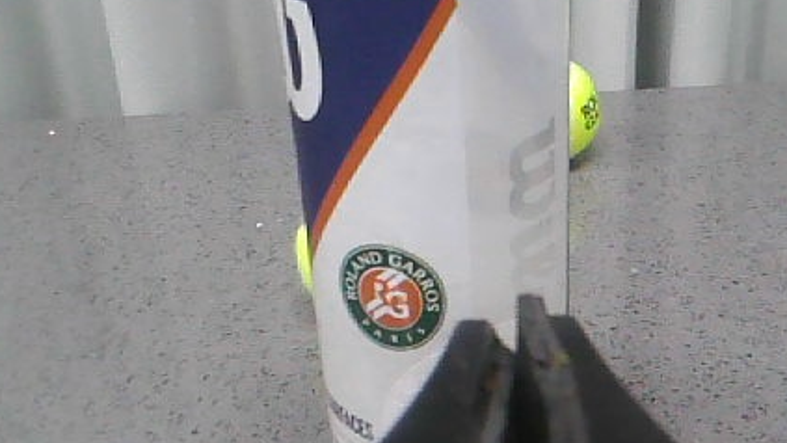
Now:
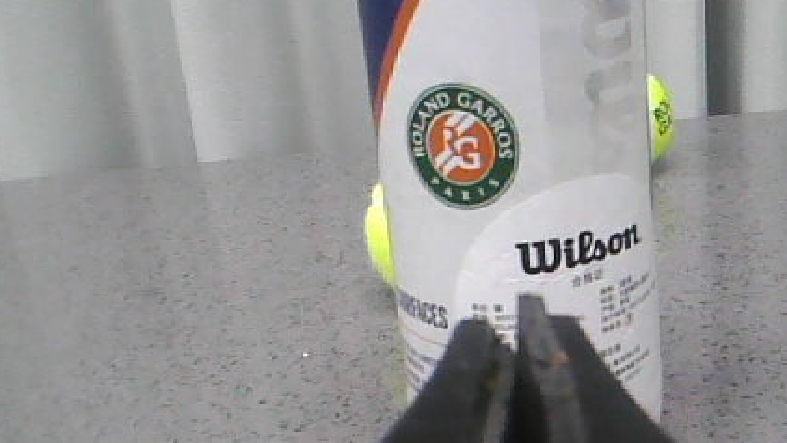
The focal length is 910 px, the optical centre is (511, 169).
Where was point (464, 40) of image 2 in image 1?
[396, 210]
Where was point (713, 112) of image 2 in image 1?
[640, 85]
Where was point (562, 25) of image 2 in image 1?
[490, 197]
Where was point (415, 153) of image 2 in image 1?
[348, 295]
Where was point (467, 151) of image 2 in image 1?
[397, 303]
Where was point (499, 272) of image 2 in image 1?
hidden
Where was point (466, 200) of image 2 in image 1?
[394, 342]
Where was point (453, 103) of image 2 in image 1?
[384, 261]
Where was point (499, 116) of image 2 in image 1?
[428, 276]
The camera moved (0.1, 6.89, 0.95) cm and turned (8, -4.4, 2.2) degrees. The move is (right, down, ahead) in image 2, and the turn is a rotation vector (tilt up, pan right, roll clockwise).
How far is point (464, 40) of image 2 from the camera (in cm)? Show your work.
Same point in image 1: (396, 210)
Lens distortion: small
Without the rotation = (396, 210) rotated by (-8, 4.4, -2.2) degrees = (469, 341)
Parallax in y = 341 - 40 = 301 px
Pixels from centre = 341 - 169 = 172 px
Depth = (focal length * move down - pixels from centre * move ahead) / parallax = (910 * 6.89 - 172 * 0.95) / 301 = (6269.9 - 163.4) / 301 = 6106.5 / 301 = 20.3 cm
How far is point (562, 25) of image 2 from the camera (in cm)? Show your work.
Same point in image 1: (490, 197)
Lens distortion: small
Without the rotation = (490, 197) rotated by (-8, 4.4, -2.2) degrees = (564, 325)
Parallax in y = 325 - 25 = 300 px
Pixels from centre = 325 - 169 = 156 px
Depth = (focal length * move down - pixels from centre * move ahead) / parallax = (910 * 6.89 - 156 * 0.95) / 300 = (6269.9 - 148.2) / 300 = 6121.7 / 300 = 20.4 cm
